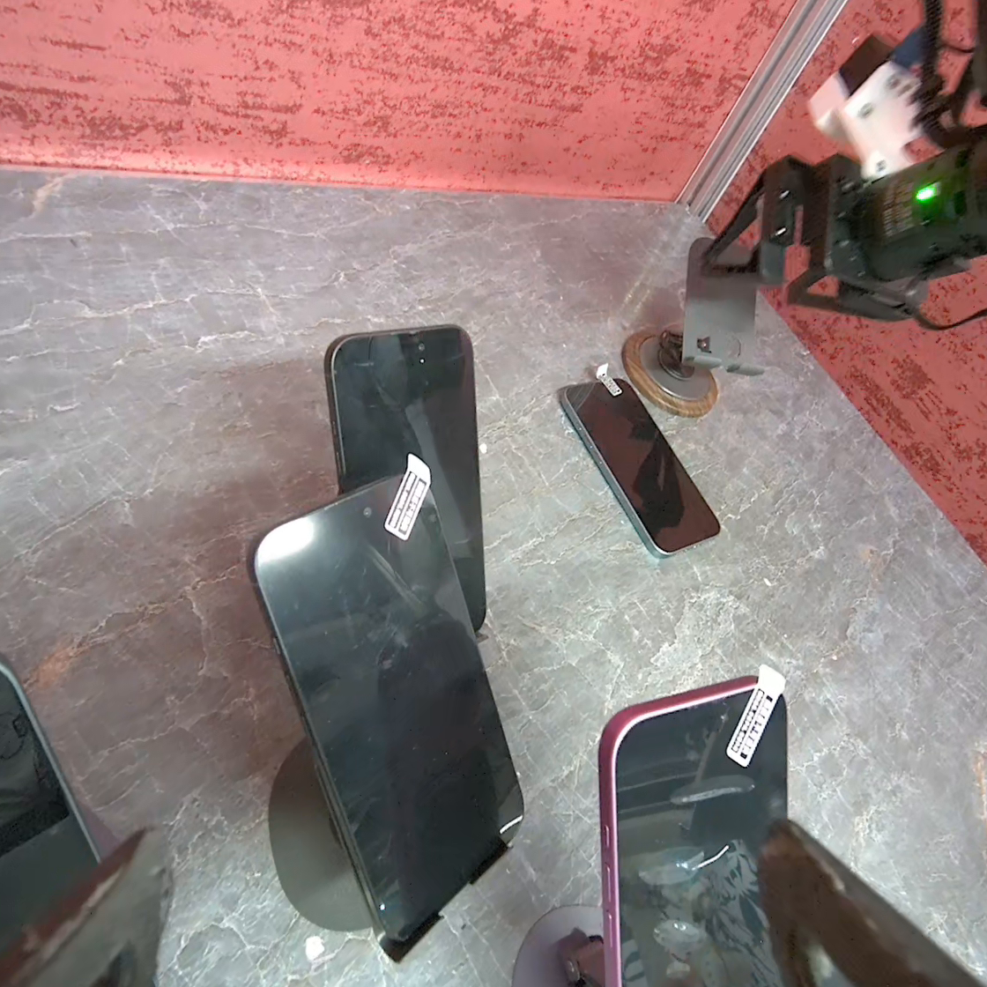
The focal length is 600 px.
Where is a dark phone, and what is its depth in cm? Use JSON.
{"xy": [362, 597], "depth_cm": 20.3}
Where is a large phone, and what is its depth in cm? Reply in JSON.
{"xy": [650, 483], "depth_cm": 44.8}
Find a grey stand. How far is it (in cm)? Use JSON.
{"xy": [309, 857], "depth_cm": 26.2}
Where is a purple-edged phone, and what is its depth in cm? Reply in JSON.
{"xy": [692, 751], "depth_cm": 18.4}
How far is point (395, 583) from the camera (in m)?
0.211
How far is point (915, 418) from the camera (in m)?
0.635
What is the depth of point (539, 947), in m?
0.274
